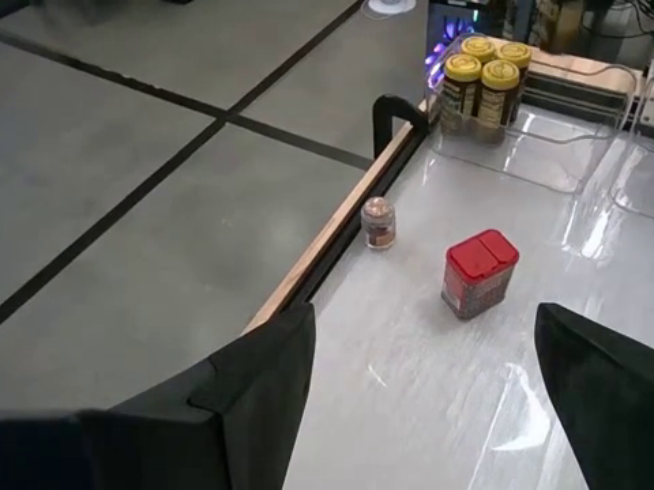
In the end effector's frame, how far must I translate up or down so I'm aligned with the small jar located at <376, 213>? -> In the gripper's frame, the vertical correction needed to align with the small jar located at <376, 213> is 0.080 metres down.
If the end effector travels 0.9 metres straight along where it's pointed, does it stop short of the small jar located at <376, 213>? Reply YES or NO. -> NO.
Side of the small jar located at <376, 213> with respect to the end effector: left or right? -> To center on the small jar located at <376, 213>, the arm must translate left.
